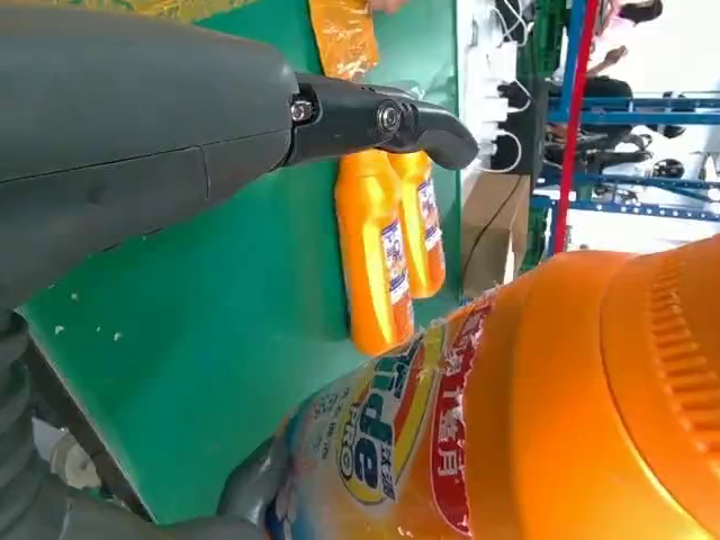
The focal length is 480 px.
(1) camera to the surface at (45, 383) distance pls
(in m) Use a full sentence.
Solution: Measured from the camera, the surface at (45, 383) is 0.256 meters away.
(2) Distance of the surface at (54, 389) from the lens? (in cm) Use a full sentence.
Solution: In camera coordinates, the surface at (54, 389) has a depth of 26.0 centimeters.
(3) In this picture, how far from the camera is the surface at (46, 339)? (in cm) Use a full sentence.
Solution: In camera coordinates, the surface at (46, 339) has a depth of 24.8 centimeters.
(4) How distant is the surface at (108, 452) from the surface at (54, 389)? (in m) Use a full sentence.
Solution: The vector from the surface at (54, 389) to the surface at (108, 452) has a length of 0.057 meters.
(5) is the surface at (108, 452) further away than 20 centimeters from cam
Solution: yes
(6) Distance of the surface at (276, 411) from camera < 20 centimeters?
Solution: no
